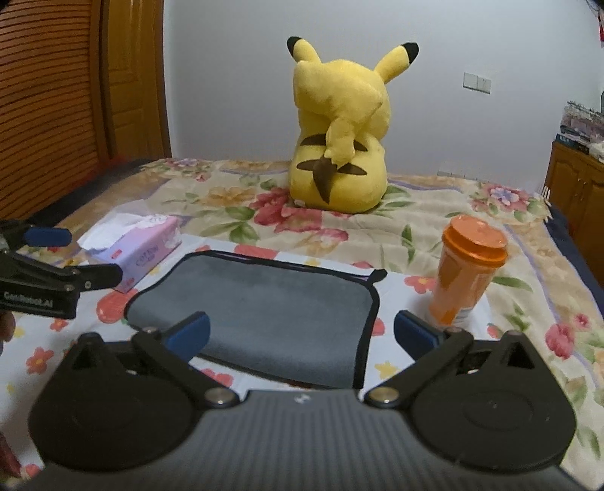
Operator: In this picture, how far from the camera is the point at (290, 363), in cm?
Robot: 26.6 cm.
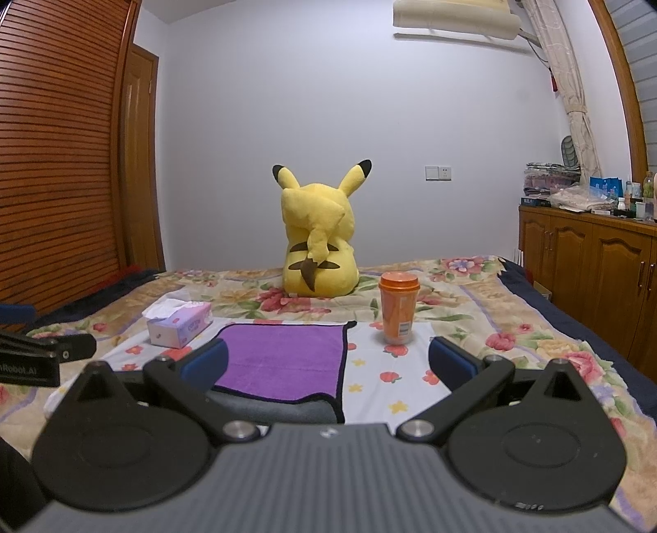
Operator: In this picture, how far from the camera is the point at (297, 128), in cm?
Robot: 183.3 cm.
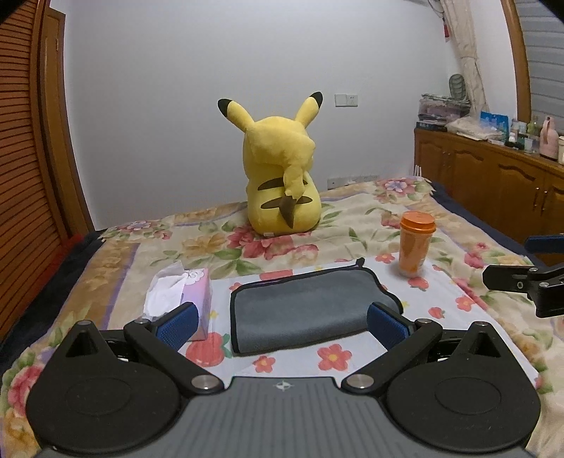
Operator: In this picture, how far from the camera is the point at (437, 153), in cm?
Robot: 160.2 cm.
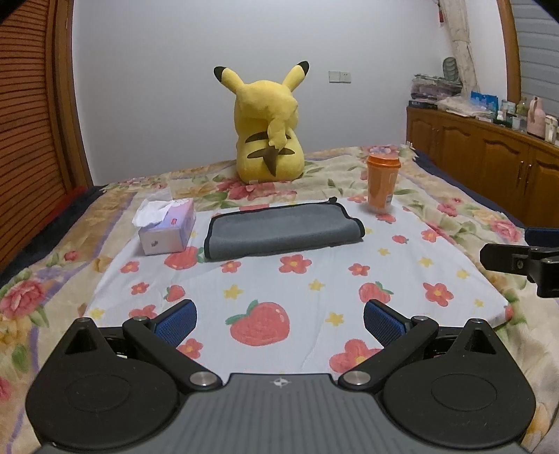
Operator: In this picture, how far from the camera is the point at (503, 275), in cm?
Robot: 36.2 cm.
